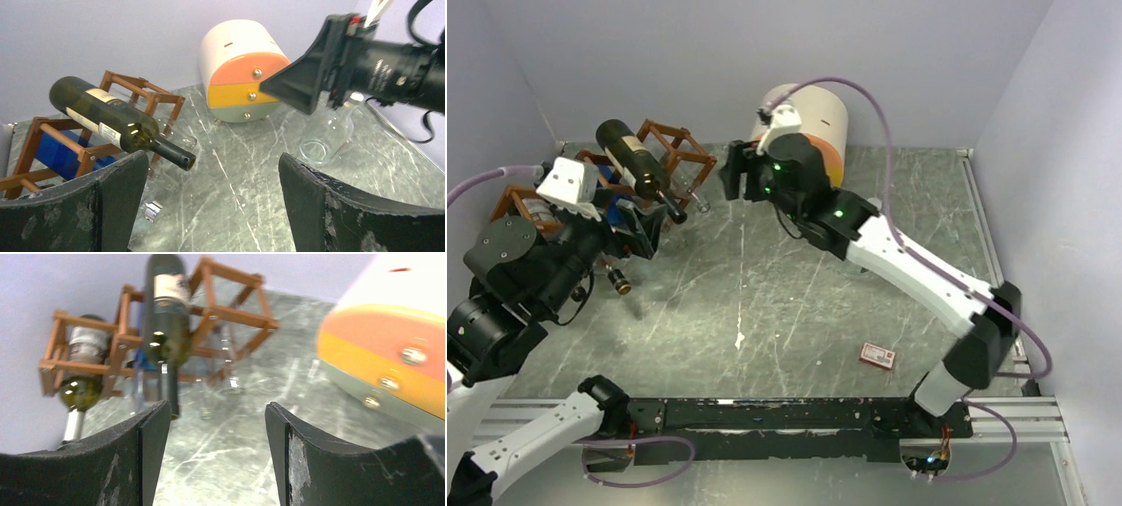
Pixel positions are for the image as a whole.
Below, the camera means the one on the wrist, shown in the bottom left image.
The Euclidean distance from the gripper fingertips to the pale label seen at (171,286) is 10.7 in.
